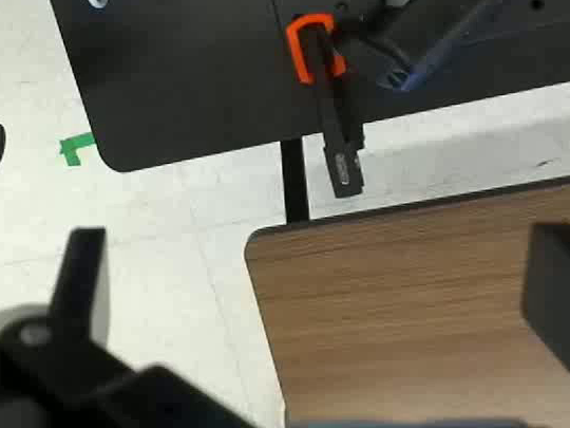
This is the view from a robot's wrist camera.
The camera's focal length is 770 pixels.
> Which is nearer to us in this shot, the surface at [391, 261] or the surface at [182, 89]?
the surface at [182, 89]
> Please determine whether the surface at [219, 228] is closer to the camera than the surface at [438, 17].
no
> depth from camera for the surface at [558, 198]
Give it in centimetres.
59.0 cm
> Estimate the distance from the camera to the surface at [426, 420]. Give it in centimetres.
66.8 cm
